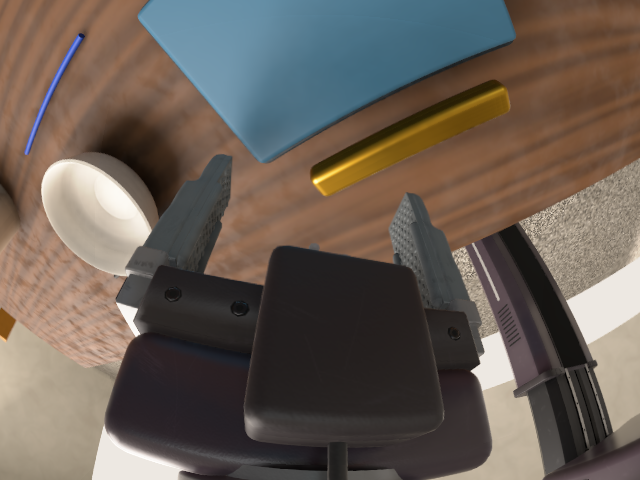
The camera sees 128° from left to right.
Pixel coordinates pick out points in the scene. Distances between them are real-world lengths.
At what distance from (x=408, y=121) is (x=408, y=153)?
0.018m

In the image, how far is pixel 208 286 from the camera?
70mm

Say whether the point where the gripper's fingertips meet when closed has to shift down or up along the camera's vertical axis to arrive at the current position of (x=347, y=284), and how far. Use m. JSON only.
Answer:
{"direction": "down", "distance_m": 0.034}

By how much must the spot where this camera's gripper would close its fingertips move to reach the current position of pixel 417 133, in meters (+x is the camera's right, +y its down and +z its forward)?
(0.054, -0.032, -0.015)

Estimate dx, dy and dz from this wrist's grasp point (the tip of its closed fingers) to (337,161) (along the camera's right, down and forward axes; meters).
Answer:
(0.012, -0.019, 0.002)

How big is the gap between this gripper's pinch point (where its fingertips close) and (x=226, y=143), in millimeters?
108

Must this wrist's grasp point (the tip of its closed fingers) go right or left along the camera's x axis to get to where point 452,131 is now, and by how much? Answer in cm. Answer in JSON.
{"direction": "right", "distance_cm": 7.6}

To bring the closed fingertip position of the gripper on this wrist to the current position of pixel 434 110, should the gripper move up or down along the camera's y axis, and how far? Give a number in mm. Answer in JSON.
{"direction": "up", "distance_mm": 45}

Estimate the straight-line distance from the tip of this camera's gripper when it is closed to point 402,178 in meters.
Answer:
0.111

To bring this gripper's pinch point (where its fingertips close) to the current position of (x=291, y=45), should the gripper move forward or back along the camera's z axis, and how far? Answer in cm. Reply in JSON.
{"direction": "back", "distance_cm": 3.8}

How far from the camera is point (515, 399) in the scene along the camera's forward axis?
2.988 metres

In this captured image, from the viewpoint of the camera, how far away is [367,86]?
0.434 ft

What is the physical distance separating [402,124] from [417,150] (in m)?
0.017

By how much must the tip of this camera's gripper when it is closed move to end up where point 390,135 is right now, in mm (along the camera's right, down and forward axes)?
(40, -31, -10)

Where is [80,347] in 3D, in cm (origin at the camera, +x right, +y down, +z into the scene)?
(-69.4, 31.2, 58.6)

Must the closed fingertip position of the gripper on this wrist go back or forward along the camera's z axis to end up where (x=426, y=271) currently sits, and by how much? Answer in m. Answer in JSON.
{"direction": "back", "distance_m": 0.045}

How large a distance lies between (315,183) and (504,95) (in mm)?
122

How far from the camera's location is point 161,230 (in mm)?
92

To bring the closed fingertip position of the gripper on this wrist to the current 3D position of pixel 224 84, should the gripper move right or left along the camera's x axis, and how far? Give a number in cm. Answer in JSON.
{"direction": "left", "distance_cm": 4.9}

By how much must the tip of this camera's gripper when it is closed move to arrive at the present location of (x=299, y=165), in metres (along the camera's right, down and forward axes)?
(-0.015, -0.036, 0.074)
